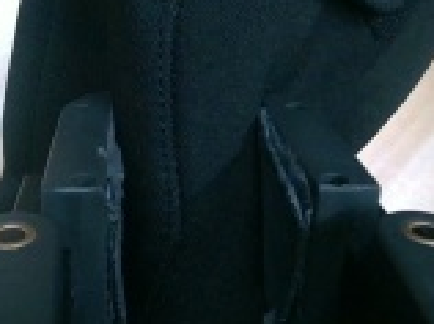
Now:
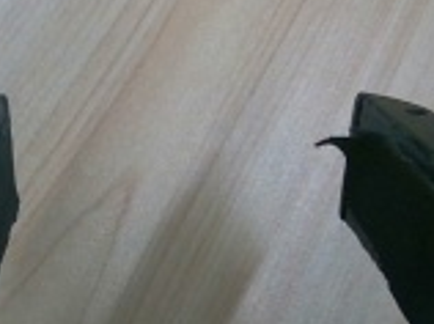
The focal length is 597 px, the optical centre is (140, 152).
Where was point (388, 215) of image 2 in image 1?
on the gripper
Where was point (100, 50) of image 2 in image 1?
hidden
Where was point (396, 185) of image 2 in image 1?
on the gripper
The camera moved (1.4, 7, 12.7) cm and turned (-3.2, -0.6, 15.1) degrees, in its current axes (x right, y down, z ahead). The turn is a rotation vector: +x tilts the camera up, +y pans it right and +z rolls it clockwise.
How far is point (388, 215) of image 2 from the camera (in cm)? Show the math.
In image 1: it moves with the camera, so can't triangulate
Depth by eye ~ 9.2 cm
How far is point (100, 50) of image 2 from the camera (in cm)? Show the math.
In image 1: hidden, so can't triangulate
Depth by eye ~ 13.1 cm
